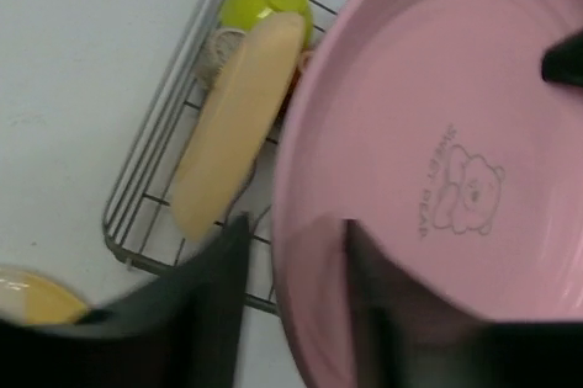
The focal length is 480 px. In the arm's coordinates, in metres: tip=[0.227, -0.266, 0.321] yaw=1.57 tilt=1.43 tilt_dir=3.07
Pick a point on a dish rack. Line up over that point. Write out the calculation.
Dish rack: at (143, 239)
Going straight down, the gripper lands at: (297, 226)
Offset right in the image ≈ -0.008 m
Offset up in the image ≈ 0.100 m (measured parallel to the ground, though from here the point appears below the landing spot)
Image right, in the arm's axes = (cos(yaw), sin(yaw)) = (cos(1.57), sin(1.57)) = (0.001, 1.000)
Image up, in the arm's axes = (-sin(yaw), cos(yaw)) = (-1.000, 0.001)
Move = offset right * image right + offset up * image up = -0.008 * (0.001, 1.000) + 0.100 * (-1.000, 0.001) = (-0.100, -0.008) m
Target = tip + move = (0.227, -0.266) + (-0.100, -0.008) = (0.127, -0.274) m
Length of the move = sqrt((-0.100)^2 + (-0.008)^2) = 0.100 m
Lined up already (within 0.02 m)? 0.100 >= 0.02, so no
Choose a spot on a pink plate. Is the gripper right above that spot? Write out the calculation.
Pink plate: at (503, 184)
Going straight down, the gripper lands at: (297, 226)
Offset right in the image ≈ 0.097 m
Offset up in the image ≈ 0.041 m
Image right, in the arm's axes = (cos(yaw), sin(yaw)) = (cos(1.57), sin(1.57)) = (0.001, 1.000)
Image up, in the arm's axes = (-sin(yaw), cos(yaw)) = (-1.000, 0.001)
Move = offset right * image right + offset up * image up = 0.097 * (0.001, 1.000) + 0.041 * (-1.000, 0.001) = (-0.041, 0.097) m
Target = tip + move = (0.227, -0.266) + (-0.041, 0.097) = (0.186, -0.169) m
Length of the move = sqrt((-0.041)^2 + 0.097^2) = 0.105 m
Lined up (within 0.02 m)? 0.105 >= 0.02, so no
